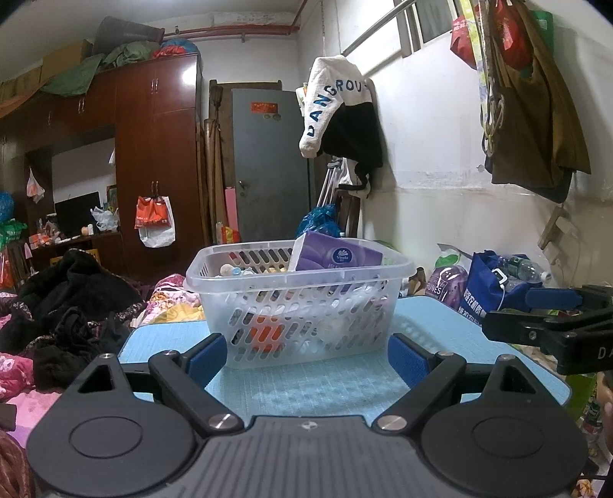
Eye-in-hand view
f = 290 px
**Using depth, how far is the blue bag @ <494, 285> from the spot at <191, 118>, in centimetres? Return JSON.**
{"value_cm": 249}

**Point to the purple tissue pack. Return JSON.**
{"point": [337, 259]}

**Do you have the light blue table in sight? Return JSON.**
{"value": true}

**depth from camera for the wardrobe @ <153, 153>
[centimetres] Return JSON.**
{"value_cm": 208}

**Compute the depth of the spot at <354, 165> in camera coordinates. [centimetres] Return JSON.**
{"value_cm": 151}

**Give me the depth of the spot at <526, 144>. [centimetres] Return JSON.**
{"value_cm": 46}

